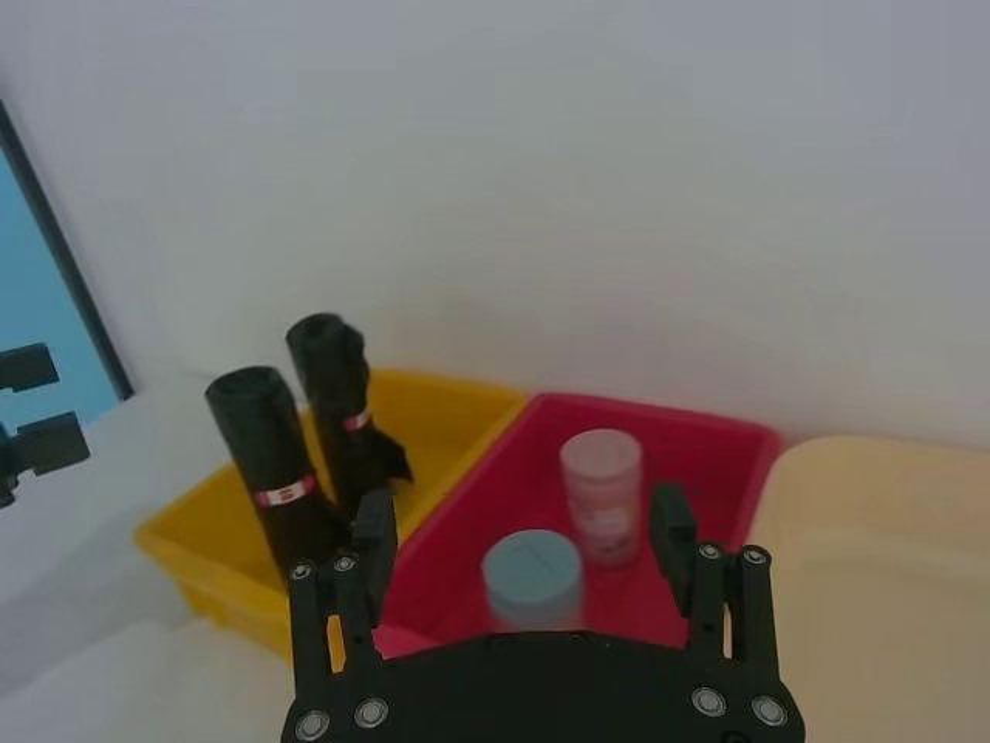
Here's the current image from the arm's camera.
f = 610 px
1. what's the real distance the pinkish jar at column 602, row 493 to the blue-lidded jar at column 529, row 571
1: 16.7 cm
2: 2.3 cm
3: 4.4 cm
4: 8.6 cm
4
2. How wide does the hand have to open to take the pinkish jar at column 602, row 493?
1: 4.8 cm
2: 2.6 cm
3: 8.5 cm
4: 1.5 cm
1
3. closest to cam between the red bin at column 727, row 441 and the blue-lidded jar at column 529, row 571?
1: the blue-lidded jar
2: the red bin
1
